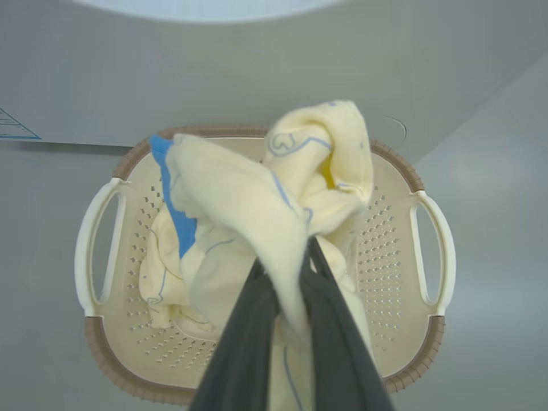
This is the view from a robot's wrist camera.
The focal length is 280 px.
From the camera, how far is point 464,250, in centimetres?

44.3 centimetres

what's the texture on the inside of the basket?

It's perforated with lots of small holes.

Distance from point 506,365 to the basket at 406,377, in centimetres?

34.4 centimetres

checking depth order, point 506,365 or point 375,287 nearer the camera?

point 375,287

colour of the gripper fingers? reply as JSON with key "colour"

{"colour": "black"}

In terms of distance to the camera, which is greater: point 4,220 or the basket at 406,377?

point 4,220

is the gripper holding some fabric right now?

Yes, it's gripping fabric.

